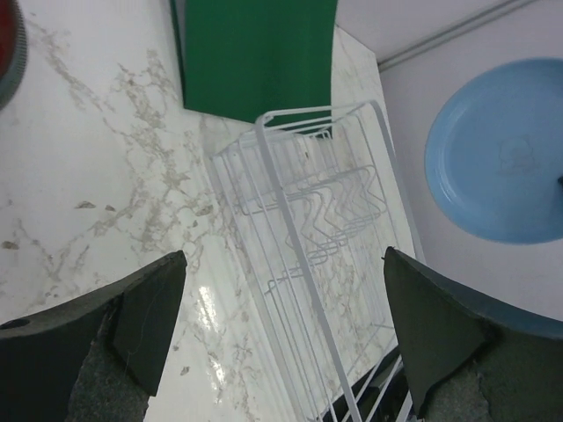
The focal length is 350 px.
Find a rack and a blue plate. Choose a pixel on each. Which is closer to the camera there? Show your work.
Rack: at (305, 193), depth ≈ 54.5 cm
Blue plate: at (495, 142), depth ≈ 38.8 cm
Depths: 38.8 < 54.5
Closer: blue plate
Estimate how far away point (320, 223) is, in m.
0.57
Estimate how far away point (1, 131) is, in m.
0.26
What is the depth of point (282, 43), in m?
0.51
